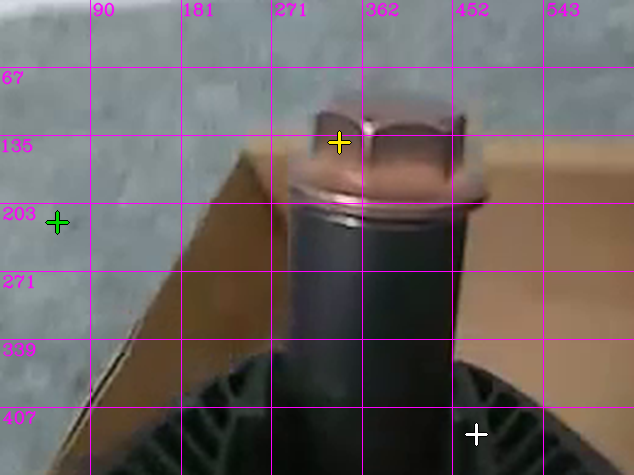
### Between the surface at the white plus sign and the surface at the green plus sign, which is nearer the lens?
the surface at the white plus sign

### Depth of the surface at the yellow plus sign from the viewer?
0.11 m

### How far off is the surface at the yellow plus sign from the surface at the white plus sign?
0.03 m

